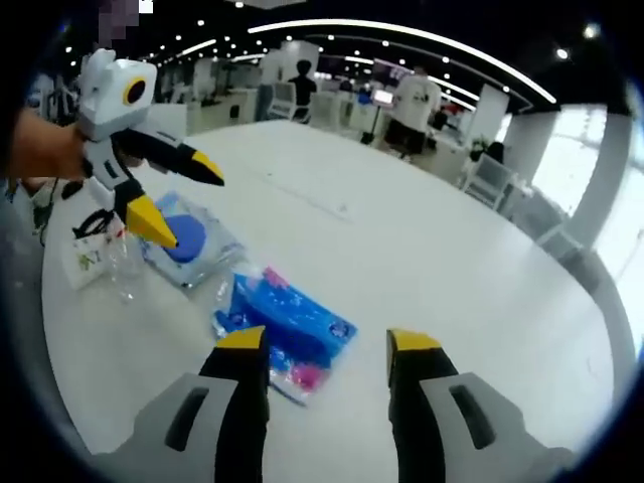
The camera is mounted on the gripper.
Prompt: Check which of point (188,210) and point (397,316) is farther from the camera.
Response: That would be point (188,210).

Prompt: Looking at this photo, what's the depth of point (409,135)?
Response: Maybe 225.9 cm.

Prompt: How far away from the viewer does point (451,311) sit?
Response: Point (451,311) sits about 26.9 cm away.

Prompt: So which is further, point (208,72) or point (313,295)?
Response: My answer is point (208,72).

Prompt: please estimate depth for point (280,90)
Response: 246.1 cm or so.

